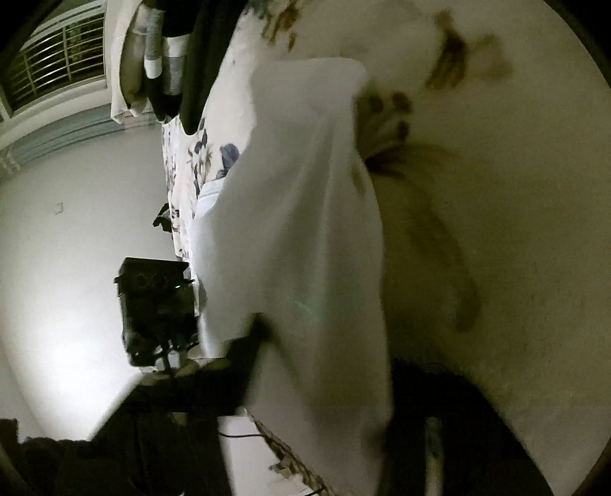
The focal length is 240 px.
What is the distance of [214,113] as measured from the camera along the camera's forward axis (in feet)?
0.740

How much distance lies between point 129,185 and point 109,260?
67.9 cm

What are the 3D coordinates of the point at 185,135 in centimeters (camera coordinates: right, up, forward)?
(-24.4, 24.9, 38.9)

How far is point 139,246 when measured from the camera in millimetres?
1700

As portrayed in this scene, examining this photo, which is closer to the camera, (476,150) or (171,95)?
(476,150)

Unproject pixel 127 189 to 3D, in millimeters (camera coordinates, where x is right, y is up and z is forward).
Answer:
(-1549, 595, 1569)

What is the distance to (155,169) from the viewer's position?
1.703 m

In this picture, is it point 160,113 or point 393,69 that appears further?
point 160,113

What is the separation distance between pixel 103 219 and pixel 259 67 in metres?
2.152

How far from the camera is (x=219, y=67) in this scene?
0.666 ft

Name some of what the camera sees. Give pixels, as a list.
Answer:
- blanket [496, 190]
- barred window [53, 68]

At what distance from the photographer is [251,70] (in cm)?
13.7

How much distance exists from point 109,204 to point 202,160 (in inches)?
77.50

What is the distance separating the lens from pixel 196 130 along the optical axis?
31.1 centimetres

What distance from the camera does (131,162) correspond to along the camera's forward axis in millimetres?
1552

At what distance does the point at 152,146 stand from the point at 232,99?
2153 mm

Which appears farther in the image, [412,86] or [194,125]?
[194,125]

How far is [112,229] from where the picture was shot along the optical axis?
1512 millimetres
